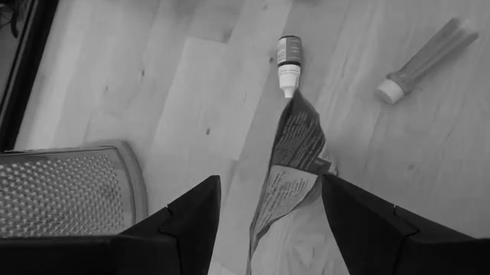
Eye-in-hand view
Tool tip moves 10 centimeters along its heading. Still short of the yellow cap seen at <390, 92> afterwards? No
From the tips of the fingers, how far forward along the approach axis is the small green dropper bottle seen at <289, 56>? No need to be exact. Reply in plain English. Counting only the direction the gripper points, the small green dropper bottle seen at <289, 56> is ahead of the jaw tips by 11 centimeters.
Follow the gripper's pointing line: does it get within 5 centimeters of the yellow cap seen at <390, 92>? No
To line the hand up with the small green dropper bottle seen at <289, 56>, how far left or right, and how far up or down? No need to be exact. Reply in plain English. For the TCP to aim directly at the small green dropper bottle seen at <289, 56>, the required in-plane correction is 2 centimeters right and 5 centimeters up.
